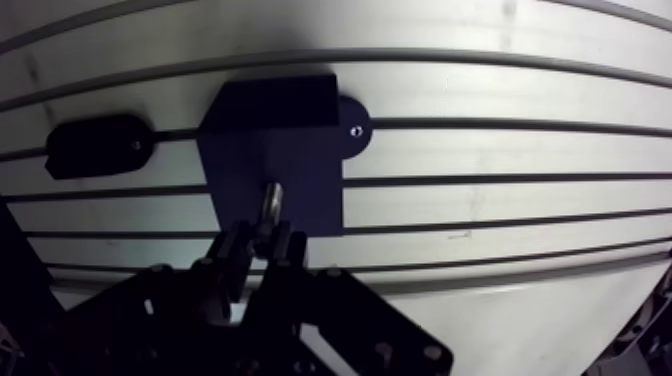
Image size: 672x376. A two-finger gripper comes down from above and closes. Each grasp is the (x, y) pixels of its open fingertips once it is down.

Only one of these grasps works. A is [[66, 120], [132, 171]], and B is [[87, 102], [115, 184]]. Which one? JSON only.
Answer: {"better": "B", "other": "slips"}

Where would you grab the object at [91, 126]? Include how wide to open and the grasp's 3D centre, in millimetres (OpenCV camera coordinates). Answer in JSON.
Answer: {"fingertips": [[85, 94], [110, 190]], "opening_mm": 90, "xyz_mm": [-185, -42, 259]}

